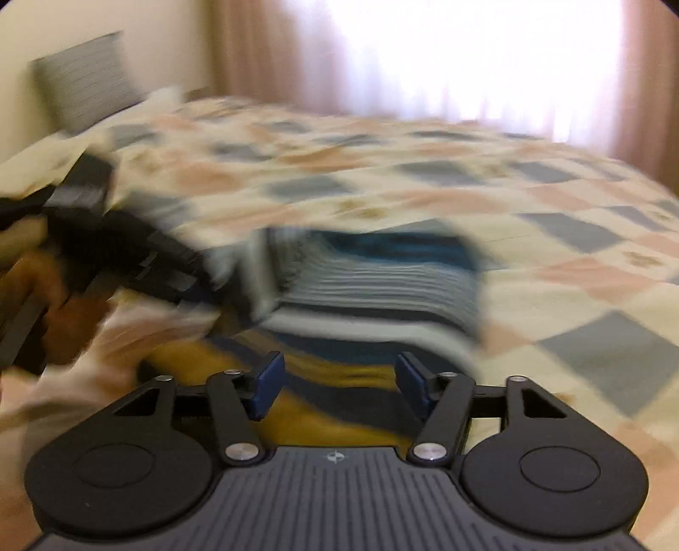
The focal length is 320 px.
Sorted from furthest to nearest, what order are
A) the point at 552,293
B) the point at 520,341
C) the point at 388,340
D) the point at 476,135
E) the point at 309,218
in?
the point at 476,135 → the point at 309,218 → the point at 552,293 → the point at 520,341 → the point at 388,340

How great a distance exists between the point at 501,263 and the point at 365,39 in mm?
1447

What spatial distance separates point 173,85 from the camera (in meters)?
1.203

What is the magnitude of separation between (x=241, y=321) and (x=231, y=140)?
0.648m

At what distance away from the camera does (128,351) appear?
0.285m

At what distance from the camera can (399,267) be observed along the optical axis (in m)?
0.283

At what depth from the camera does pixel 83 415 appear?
0.715 ft

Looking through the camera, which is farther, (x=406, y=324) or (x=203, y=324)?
(x=203, y=324)

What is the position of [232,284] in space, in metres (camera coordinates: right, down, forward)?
(-0.098, -0.006, 0.282)

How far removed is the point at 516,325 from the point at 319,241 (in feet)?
0.708

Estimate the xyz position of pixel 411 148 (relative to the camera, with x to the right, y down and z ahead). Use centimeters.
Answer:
(16.9, -33.2, 67.9)

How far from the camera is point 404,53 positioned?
47.01 inches

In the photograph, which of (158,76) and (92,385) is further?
(158,76)

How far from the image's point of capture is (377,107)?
1408mm

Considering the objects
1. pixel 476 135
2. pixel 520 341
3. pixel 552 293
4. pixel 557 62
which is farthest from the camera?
pixel 557 62

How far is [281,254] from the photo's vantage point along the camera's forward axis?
1.012 feet

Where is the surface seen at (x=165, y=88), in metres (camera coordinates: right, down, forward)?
(-0.791, -0.927, 1.083)

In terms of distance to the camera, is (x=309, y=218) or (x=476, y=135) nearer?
(x=309, y=218)

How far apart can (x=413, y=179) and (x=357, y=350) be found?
1.452 ft

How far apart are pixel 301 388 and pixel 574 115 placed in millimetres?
1735

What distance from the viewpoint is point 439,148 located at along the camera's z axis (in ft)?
2.243

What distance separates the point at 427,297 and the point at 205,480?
0.221 meters

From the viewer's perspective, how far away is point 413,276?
0.882 feet
